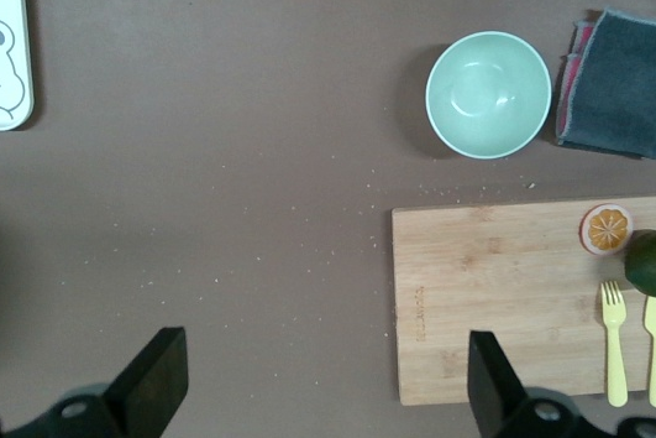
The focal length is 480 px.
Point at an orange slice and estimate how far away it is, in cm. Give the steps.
Location: (605, 228)
Edges: (581, 229), (633, 229)
Span in pixels = 633 − 581 = 52 px
True span ≈ 5.7 cm
Distance = focal length × true span ÷ span in pixels = 480 × 5.7 ÷ 52 = 52.6 cm
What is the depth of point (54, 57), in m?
0.49
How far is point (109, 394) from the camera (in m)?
0.11
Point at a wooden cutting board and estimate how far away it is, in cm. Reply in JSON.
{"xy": [504, 270], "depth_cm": 52.6}
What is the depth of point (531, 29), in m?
0.49
